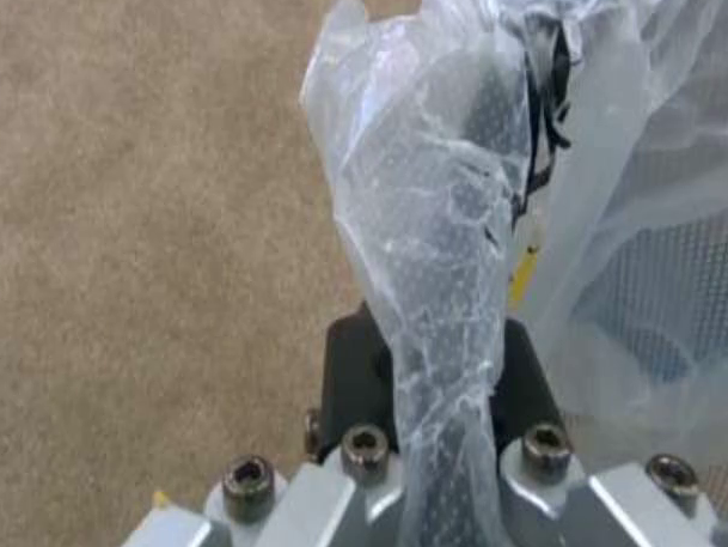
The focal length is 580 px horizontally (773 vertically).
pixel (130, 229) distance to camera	50cm.
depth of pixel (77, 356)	42cm.
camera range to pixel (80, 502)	37cm.
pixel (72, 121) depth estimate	55cm.
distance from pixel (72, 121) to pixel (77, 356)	20cm.
